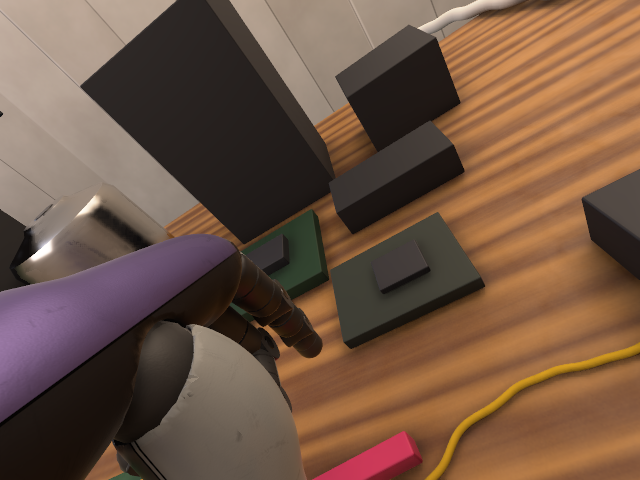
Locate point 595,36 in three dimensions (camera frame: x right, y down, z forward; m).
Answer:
(0.407, -0.301, 0.535)

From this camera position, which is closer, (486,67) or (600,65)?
(600,65)

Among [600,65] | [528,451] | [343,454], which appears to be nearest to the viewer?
[528,451]

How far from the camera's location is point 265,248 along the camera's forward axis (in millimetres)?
580

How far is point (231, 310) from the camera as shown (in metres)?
0.250

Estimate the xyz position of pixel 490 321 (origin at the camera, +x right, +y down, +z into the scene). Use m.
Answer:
(0.161, 0.077, 0.342)

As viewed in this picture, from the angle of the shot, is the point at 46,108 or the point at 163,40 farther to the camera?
the point at 46,108

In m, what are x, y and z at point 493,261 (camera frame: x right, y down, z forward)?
(0.183, 0.023, 0.383)

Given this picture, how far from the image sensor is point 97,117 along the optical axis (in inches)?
67.97

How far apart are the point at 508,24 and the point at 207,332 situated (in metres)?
0.843

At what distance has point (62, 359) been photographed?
0.087 meters

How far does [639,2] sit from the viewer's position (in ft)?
1.741

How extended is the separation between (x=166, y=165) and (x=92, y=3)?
1.367 meters

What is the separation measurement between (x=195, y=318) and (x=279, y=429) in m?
0.054

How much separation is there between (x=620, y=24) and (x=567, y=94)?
15.6 cm

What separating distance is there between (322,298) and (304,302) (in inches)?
1.19

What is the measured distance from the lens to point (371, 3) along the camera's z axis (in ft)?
5.114

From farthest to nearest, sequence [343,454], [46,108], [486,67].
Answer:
[46,108]
[486,67]
[343,454]

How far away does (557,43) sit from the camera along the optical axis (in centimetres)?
57.7

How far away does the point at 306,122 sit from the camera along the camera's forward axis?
0.713m

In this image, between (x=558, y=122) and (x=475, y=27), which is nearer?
(x=558, y=122)

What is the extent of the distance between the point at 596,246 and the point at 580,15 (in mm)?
486

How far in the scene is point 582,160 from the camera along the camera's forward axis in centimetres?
40.4
